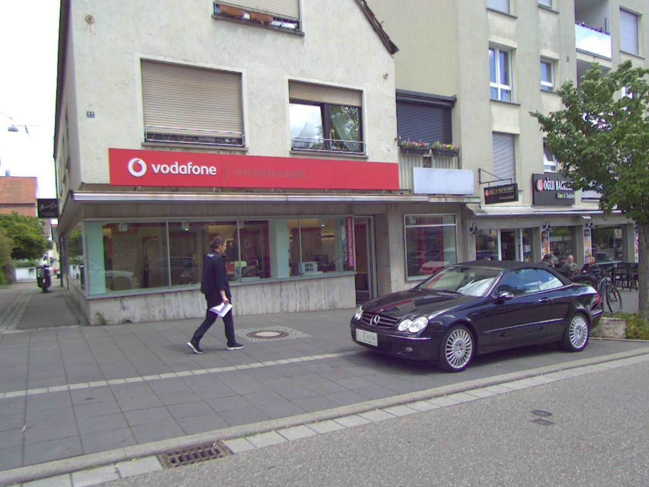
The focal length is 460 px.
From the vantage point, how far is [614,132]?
9609mm

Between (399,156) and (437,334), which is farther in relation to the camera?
(399,156)

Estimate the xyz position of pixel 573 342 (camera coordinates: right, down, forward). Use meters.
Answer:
(4.06, 1.55, 7.72)

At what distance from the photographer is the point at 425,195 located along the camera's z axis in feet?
41.0

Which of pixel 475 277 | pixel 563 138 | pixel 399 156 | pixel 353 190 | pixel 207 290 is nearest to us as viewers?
pixel 207 290

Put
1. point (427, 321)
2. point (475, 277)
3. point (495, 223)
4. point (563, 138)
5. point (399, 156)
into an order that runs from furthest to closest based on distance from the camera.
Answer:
1. point (495, 223)
2. point (399, 156)
3. point (563, 138)
4. point (475, 277)
5. point (427, 321)

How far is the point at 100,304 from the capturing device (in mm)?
9080

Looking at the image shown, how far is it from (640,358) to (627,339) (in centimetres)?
164

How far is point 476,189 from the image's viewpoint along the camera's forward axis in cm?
1470

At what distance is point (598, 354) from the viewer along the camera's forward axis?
23.7 ft

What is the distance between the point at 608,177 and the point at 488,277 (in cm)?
450

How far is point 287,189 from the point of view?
37.2 ft

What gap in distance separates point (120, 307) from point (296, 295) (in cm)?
406

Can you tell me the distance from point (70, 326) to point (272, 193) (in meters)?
4.63

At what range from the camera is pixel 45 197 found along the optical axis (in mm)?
18081

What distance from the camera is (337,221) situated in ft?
42.2

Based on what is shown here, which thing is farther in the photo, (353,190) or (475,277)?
(353,190)

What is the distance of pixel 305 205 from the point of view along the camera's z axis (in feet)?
38.0

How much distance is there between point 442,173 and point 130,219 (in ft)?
27.8

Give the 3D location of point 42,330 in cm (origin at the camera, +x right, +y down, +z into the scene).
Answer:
(-505, 150, 815)

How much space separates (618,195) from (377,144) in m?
5.65

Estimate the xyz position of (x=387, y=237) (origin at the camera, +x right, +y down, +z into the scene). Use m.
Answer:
(1.74, -0.15, 13.00)

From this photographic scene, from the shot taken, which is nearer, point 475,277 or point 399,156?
point 475,277
